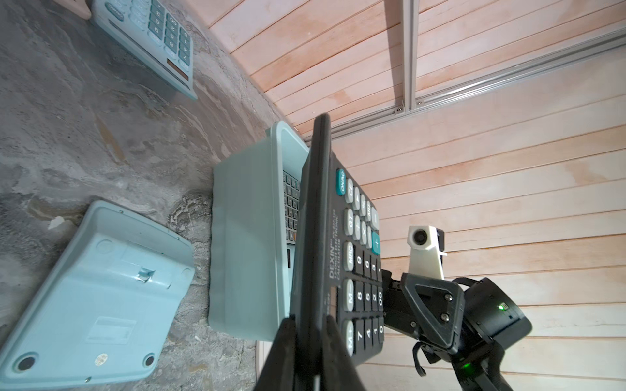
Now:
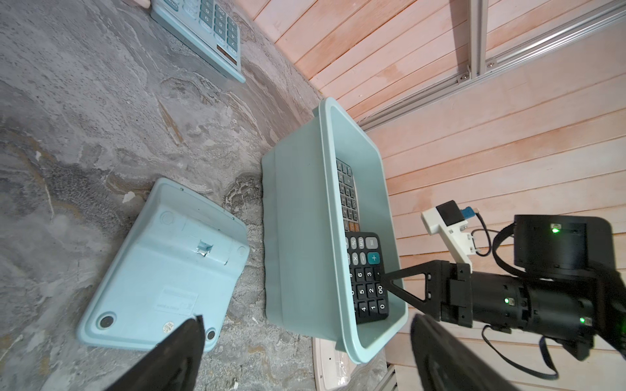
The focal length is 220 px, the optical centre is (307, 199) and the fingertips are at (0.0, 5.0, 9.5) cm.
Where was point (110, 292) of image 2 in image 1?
[31, 331]
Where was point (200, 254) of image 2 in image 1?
[140, 281]
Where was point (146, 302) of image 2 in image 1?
[75, 336]
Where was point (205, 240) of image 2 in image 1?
[147, 266]
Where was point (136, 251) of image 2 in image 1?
[65, 284]
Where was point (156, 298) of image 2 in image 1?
[88, 330]
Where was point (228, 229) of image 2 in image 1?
[172, 251]
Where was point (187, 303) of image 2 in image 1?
[124, 331]
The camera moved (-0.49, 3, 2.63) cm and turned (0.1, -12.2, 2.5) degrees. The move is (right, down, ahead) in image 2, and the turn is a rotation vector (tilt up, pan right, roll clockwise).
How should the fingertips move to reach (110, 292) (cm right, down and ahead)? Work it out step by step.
Match in image 1: (31, 331)
Lens distortion: small, but non-square pixels can throw off triangulation
Depth ≈ 17.0 cm
Right of the camera ≈ -15.3 cm
Down from the camera ≈ 6.7 cm
From the fingertips = (right, down, depth) - fingertips = (-15.3, 6.7, 17.0) - (0.0, 5.0, 9.5) = (-15.3, 1.7, 7.5) cm
Between the fingers? no
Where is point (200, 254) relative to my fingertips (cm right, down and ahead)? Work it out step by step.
Match in image 1: (140, 281)
Lens distortion: small, but non-square pixels can throw off triangulation
Depth ≈ 21.9 cm
Right of the camera ≈ -10.7 cm
Down from the camera ≈ 5.1 cm
From the fingertips = (right, down, depth) - fingertips = (-10.7, 5.1, 21.9) - (0.0, 5.0, 9.5) = (-10.7, 0.1, 12.4) cm
Between the fingers? no
